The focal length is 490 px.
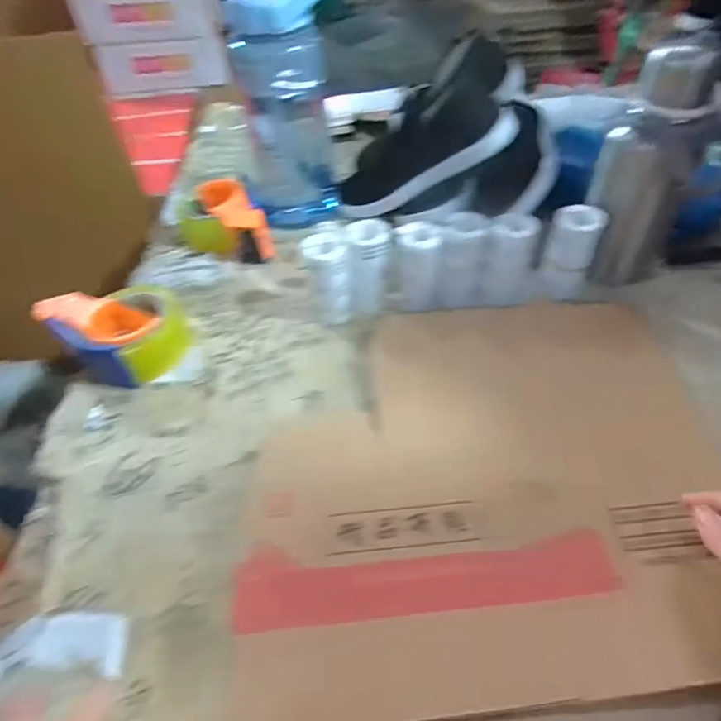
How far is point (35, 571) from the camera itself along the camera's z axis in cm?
40.4

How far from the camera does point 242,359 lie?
1.771 feet

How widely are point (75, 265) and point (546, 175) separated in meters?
1.313

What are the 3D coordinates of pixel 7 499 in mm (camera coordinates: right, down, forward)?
(-549, 217, 763)

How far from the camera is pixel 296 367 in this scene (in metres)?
0.530

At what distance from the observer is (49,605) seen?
37.4cm

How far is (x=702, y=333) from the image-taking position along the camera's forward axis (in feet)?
1.746

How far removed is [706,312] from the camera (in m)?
0.550

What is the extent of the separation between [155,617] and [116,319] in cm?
32.6

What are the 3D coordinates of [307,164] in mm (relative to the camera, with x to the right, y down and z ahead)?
(-76, -280, 698)

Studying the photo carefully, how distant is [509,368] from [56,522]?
0.457 metres

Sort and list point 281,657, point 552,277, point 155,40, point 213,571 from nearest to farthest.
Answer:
point 281,657 → point 213,571 → point 552,277 → point 155,40

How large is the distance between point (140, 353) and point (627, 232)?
0.554m

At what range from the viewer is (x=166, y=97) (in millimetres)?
1466

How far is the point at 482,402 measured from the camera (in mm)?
532

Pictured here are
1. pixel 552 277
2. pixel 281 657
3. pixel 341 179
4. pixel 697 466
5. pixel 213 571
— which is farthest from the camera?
pixel 341 179

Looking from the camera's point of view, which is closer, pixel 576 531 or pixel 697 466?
pixel 576 531

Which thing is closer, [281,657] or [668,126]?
[281,657]

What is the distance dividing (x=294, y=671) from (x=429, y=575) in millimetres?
121

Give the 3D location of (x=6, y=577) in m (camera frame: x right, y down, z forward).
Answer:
(-0.285, 0.175, 0.394)

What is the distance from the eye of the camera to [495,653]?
0.365m

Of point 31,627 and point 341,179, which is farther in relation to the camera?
point 341,179

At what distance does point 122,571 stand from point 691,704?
0.424 meters
